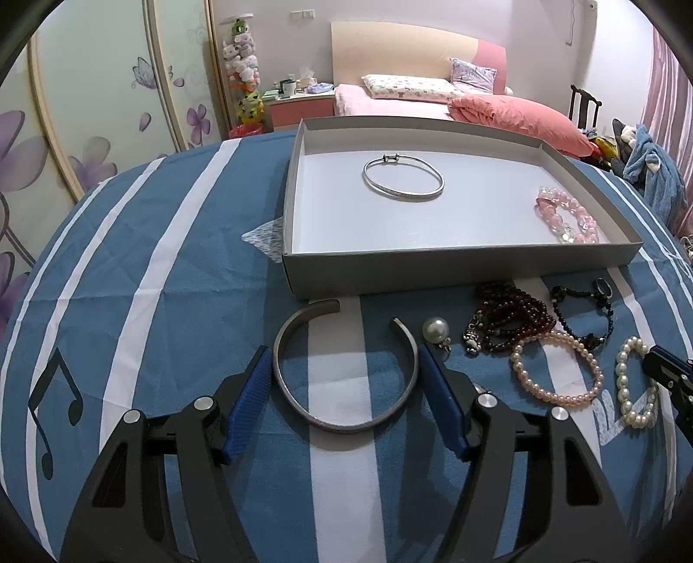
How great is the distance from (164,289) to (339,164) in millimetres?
186

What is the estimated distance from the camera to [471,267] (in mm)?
131

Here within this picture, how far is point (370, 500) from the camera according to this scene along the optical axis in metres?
0.082

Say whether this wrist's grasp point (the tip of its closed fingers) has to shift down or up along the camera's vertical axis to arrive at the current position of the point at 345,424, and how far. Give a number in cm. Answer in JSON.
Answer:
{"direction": "down", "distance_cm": 2.7}

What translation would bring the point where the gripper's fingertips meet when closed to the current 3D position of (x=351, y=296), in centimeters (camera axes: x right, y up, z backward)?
(0.4, 2.7, -1.4)

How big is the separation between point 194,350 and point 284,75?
218.7cm

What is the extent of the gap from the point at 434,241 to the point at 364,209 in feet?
0.185

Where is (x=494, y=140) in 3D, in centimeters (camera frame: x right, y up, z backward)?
(18.6, 17.6, -26.3)

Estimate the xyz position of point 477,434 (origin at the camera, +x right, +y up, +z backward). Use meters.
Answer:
(0.039, -0.045, -0.062)

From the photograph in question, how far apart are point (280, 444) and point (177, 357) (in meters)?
0.074

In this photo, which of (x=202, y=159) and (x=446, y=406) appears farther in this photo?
(x=202, y=159)

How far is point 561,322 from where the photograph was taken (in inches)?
4.92

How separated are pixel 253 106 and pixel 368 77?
855mm

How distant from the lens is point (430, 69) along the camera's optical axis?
4.989ft

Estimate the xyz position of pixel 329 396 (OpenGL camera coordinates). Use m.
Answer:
(-0.007, -0.051, -0.112)

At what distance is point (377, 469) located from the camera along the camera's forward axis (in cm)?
9.1

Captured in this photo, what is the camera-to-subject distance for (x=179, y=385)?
4.41 inches

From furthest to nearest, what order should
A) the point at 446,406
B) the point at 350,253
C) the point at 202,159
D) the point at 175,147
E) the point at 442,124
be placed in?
the point at 175,147 > the point at 202,159 > the point at 442,124 > the point at 350,253 > the point at 446,406

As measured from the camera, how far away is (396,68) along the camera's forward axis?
5.007 feet

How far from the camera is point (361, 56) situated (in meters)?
1.448

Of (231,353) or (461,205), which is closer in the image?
(231,353)

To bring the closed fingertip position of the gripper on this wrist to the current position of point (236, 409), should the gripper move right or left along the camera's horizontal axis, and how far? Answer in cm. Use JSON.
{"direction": "left", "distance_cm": 3.4}

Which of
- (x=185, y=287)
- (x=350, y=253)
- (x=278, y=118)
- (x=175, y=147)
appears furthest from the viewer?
(x=278, y=118)

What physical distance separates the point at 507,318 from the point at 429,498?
0.099 metres

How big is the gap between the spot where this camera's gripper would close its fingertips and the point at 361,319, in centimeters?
1.8

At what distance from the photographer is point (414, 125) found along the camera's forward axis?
25.5 cm
